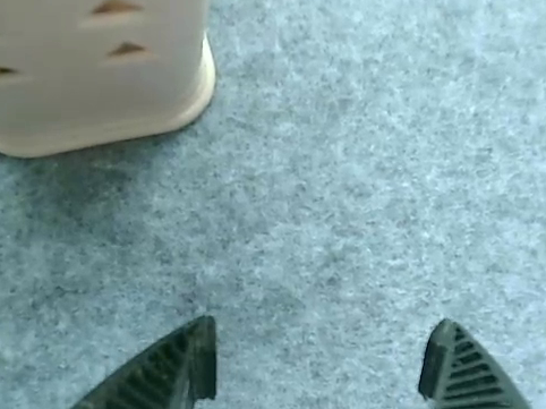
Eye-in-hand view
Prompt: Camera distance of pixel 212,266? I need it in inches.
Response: 5.8 in.

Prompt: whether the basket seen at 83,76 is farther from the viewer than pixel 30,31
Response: Yes.

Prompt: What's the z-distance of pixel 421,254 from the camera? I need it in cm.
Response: 15.9 cm.

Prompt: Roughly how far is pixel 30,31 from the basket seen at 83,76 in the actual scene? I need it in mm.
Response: 21 mm.

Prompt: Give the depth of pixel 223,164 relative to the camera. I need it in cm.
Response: 15.3 cm.

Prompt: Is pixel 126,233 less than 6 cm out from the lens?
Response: No.

